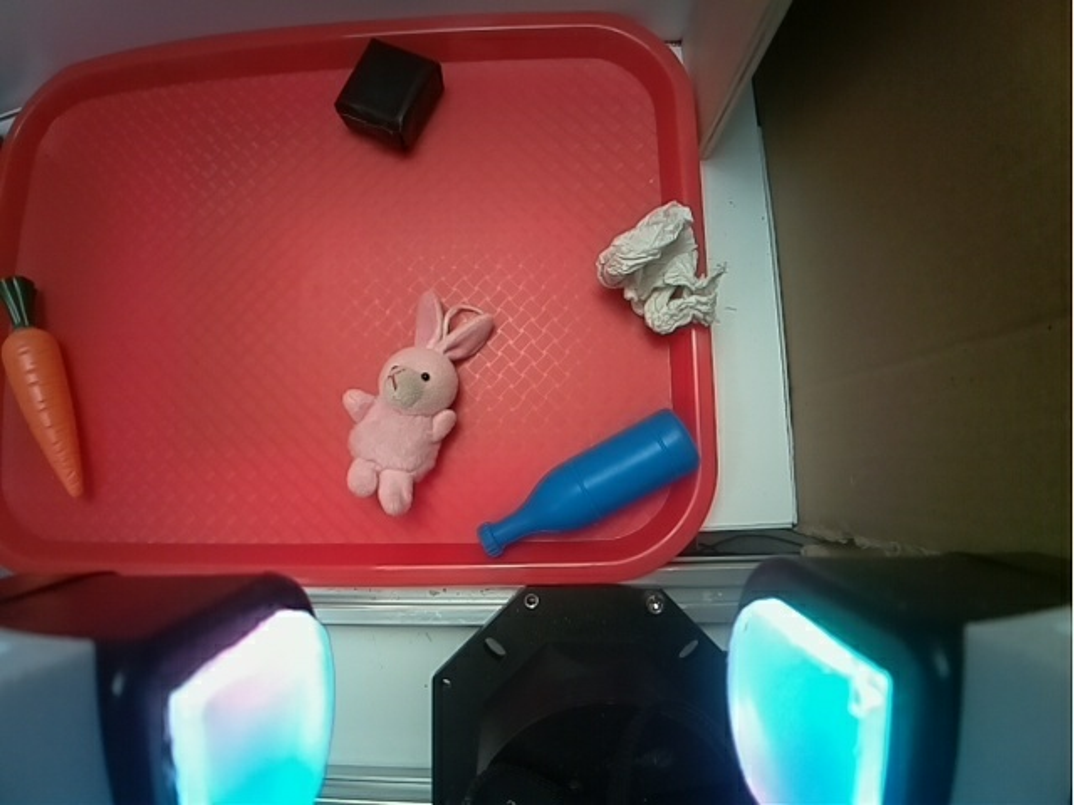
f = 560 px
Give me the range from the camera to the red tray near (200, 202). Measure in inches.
The depth is 11.4 in.
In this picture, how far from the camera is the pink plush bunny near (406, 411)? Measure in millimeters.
244 mm or so.
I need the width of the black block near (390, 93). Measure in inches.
Somewhere near 1.7 in.
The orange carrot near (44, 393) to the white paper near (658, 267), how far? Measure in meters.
Looks like 0.315 m.
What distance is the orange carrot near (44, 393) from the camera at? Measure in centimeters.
Close to 27.0 cm.
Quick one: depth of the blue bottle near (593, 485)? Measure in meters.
I'd estimate 0.240 m.
